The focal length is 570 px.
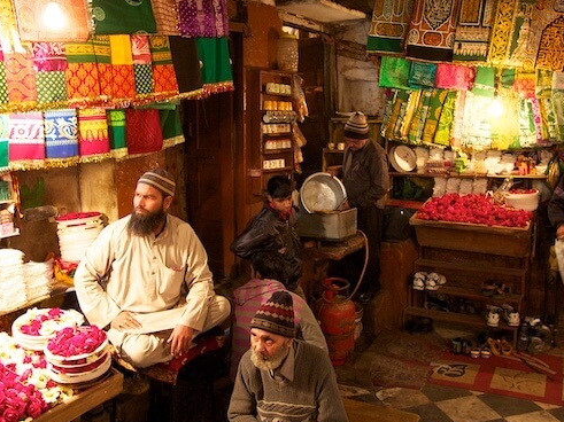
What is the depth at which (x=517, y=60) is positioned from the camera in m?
7.62

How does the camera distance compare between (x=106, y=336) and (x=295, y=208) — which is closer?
(x=106, y=336)

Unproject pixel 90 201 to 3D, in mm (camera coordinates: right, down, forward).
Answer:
(-1646, -84, 4877)

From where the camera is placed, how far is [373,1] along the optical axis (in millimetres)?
8542

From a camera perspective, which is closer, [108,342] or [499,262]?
[108,342]

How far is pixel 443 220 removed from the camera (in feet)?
22.5

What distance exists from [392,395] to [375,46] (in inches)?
195

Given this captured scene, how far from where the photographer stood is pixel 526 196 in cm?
698

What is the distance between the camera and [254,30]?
6.24 metres

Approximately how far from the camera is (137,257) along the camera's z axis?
12.5ft

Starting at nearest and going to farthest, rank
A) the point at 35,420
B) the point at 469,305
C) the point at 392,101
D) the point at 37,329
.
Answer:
1. the point at 35,420
2. the point at 37,329
3. the point at 469,305
4. the point at 392,101

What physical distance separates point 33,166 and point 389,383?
12.7 ft

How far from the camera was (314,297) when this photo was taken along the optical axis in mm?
6149

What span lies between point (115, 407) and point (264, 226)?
175 cm

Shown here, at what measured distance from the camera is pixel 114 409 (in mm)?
3861

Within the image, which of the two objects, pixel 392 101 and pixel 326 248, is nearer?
pixel 326 248

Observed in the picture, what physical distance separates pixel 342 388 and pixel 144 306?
2462mm

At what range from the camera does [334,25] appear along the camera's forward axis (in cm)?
887

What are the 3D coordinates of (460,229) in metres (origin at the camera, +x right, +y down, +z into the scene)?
(2.11, 0.22, 6.70)

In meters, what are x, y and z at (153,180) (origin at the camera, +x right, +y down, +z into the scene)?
(-0.86, -0.20, 3.81)

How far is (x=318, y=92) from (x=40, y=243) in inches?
207

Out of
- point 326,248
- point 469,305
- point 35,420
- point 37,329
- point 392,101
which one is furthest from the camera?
point 392,101

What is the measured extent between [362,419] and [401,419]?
0.83 ft
